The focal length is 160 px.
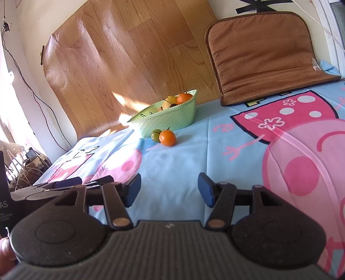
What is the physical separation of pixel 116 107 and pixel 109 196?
0.592 m

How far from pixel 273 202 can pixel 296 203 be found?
0.229ft

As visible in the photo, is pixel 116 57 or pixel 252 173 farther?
pixel 116 57

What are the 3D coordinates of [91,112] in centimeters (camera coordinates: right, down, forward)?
(-34.3, -11.5, 65.9)

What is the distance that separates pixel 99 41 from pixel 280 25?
0.621 metres

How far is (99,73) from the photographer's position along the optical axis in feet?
1.811

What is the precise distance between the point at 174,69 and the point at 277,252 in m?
0.530

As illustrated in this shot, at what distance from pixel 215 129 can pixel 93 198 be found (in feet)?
0.785

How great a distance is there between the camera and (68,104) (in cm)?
66.4

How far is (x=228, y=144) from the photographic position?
221 mm

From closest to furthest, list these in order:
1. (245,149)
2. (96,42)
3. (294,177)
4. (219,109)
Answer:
1. (294,177)
2. (245,149)
3. (219,109)
4. (96,42)

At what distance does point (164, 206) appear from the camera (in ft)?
0.554

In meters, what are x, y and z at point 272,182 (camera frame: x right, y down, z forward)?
(0.102, 0.044, 0.130)

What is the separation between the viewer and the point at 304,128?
0.538 ft

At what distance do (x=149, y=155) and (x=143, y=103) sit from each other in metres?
0.333

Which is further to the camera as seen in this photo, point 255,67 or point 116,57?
point 116,57

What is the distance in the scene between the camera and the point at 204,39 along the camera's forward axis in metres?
0.410

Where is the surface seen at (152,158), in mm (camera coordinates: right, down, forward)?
(-28, 35, 283)

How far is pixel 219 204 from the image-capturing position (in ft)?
0.229

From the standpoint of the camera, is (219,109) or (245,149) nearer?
(245,149)

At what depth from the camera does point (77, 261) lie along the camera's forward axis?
0.033 metres

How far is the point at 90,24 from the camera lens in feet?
1.453

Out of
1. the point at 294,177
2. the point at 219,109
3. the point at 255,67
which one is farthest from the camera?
the point at 255,67
